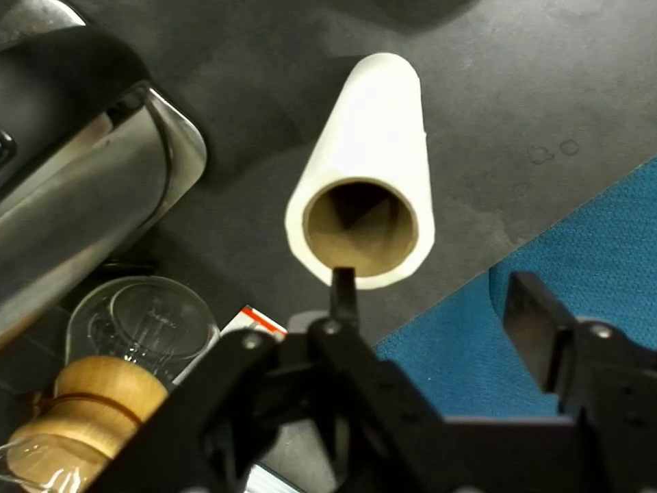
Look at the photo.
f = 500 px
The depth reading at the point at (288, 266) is 440 mm.
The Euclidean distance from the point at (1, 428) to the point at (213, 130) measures 298 mm.
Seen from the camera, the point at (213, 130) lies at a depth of 384 mm.
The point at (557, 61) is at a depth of 326 mm.
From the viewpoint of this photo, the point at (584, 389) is 97 mm away.
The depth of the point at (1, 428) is 416 mm.
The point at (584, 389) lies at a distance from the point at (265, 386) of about 65 mm.
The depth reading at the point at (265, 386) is 110 mm.
